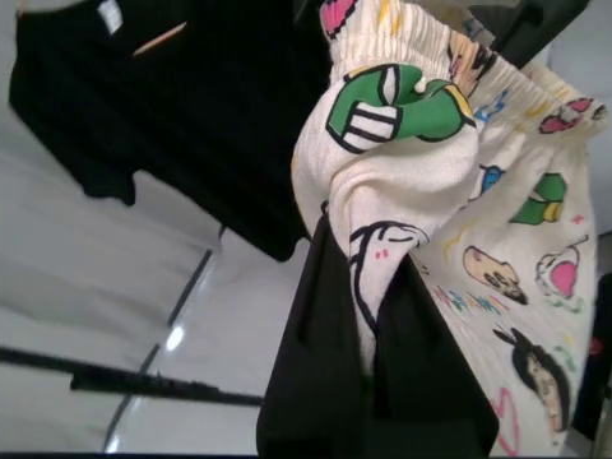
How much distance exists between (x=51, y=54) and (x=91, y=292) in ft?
3.641

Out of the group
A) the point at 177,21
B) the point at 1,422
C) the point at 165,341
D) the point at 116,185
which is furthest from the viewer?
the point at 165,341

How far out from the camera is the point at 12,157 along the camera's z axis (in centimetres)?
113.8

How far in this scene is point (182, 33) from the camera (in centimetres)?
48.5

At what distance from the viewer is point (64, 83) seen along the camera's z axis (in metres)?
0.512

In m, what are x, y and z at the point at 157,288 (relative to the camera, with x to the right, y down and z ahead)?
(-0.562, 0.226, 1.578)

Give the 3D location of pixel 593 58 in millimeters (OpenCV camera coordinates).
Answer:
(817, -488, 1144)

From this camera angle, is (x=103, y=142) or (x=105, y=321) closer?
(x=103, y=142)

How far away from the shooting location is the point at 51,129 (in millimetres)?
578

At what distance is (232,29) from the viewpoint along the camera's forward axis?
49.1cm

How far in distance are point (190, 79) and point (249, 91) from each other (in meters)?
0.076

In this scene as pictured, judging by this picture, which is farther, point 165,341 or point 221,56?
point 165,341

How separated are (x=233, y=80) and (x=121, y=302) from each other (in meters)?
1.198

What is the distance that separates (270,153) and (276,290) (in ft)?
2.796

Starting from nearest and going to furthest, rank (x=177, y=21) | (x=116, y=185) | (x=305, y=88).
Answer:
(x=177, y=21), (x=305, y=88), (x=116, y=185)

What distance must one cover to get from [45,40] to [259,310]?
43.06 inches

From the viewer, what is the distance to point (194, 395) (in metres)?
0.751

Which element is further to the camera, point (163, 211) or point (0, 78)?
point (163, 211)

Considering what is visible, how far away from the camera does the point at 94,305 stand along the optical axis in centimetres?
142.0

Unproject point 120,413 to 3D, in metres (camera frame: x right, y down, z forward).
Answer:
(-0.700, 0.698, 1.564)

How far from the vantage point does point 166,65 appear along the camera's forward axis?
0.511 m

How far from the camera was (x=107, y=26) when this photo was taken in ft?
1.532

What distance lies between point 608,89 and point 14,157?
1622 mm
